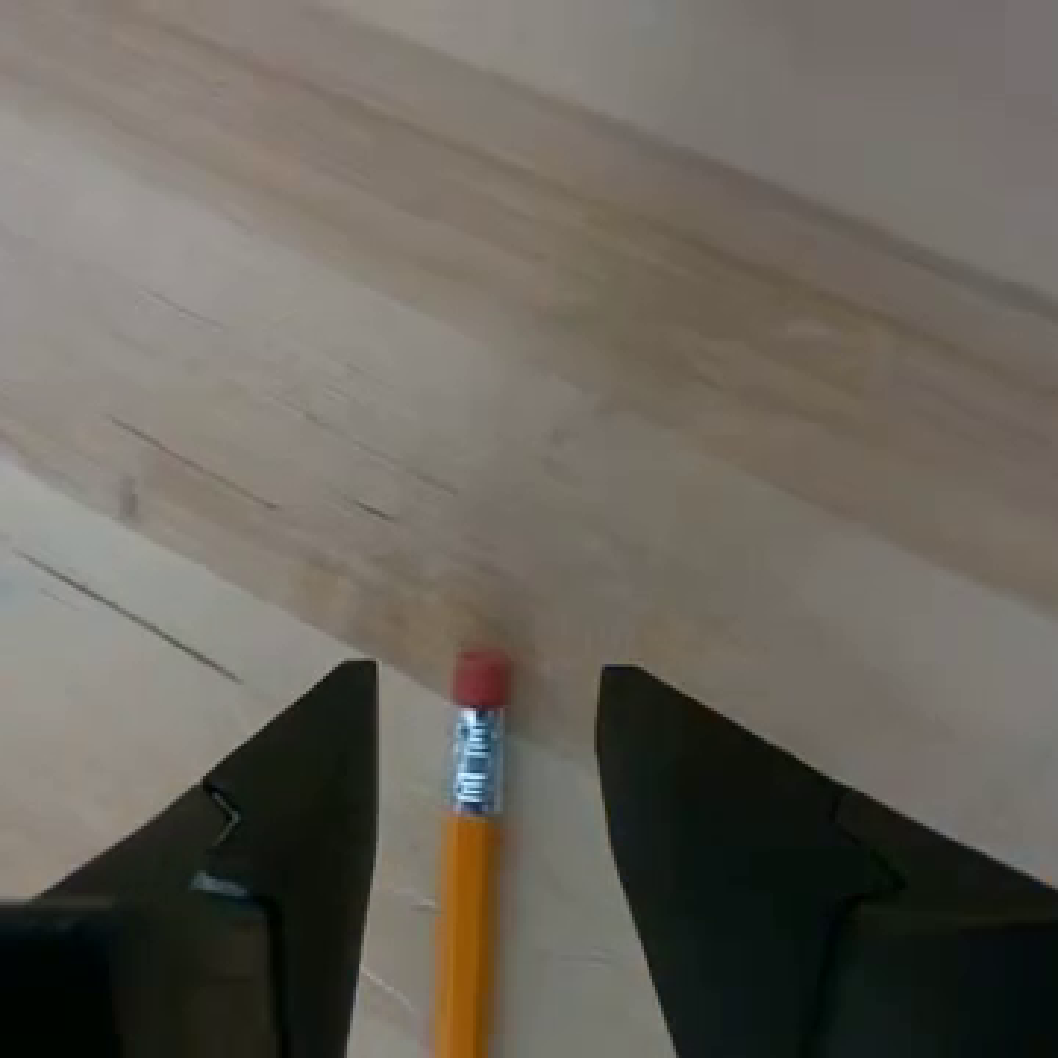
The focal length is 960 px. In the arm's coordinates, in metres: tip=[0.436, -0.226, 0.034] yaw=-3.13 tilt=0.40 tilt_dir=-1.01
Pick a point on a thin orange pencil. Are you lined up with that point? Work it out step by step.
Thin orange pencil: at (483, 674)
Spot straight below the gripper: (510, 677)
Gap right in the picture ≈ -0.004 m
Gap up in the picture ≈ 0.001 m
Picture right, in the arm's axes = (cos(yaw), sin(yaw)) = (cos(-3.13), sin(-3.13)) = (-1.000, -0.012)
Picture up, in the arm's axes = (-sin(yaw), cos(yaw)) = (0.012, -1.000)
Move = gap right × picture right + gap up × picture up = -0.004 × (-1.000, -0.012) + 0.001 × (0.012, -1.000) = (0.004, -0.001) m
Target = tip + move = (0.436, -0.226) + (0.004, -0.001) = (0.440, -0.227) m
Distance to move = √(0.004² + (-0.001)²) = 0.004 m
Lined up (within 0.02 m)? 0.004 < 0.02, so yes
